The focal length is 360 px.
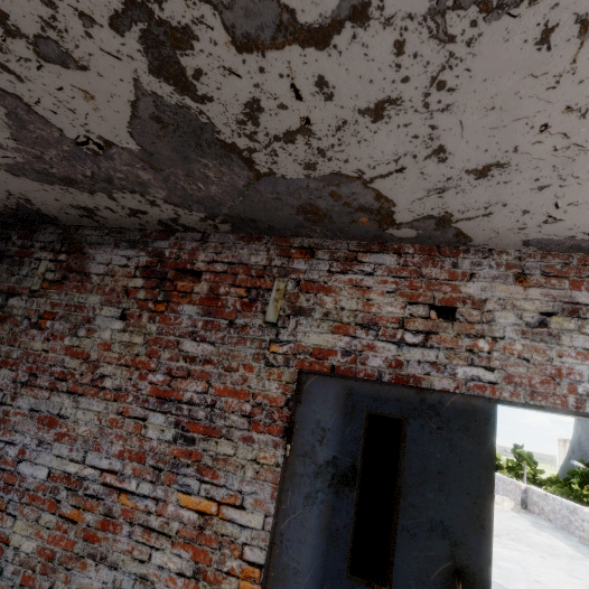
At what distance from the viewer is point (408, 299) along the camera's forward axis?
2477 mm

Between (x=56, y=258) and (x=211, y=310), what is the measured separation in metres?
1.68

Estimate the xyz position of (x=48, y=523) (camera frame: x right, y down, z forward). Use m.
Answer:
(-1.77, 1.65, 2.44)

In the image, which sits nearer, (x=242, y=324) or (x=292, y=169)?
(x=292, y=169)

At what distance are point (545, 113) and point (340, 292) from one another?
1472 millimetres

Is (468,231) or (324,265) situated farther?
(324,265)

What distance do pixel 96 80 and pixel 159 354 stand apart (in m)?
1.78

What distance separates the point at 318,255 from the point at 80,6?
184 cm

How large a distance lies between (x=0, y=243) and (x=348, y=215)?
3.41 metres

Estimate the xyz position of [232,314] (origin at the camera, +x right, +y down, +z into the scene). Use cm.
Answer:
(-48, 16, 271)

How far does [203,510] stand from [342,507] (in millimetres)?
926

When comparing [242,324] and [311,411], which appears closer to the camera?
[311,411]

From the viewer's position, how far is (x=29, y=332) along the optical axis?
120 inches

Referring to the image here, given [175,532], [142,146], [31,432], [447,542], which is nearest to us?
[447,542]

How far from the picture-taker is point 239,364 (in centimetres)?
256

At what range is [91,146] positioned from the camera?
2.18 metres

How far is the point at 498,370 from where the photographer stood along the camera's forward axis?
2210 millimetres

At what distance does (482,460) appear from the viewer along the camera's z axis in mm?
1888

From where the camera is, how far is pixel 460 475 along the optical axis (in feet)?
6.22

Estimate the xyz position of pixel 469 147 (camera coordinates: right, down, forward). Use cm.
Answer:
(80, -67, 170)

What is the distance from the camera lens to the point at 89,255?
126 inches

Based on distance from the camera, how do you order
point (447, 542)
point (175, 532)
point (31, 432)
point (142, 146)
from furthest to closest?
1. point (31, 432)
2. point (175, 532)
3. point (142, 146)
4. point (447, 542)

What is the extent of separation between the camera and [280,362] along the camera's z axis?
2.51m
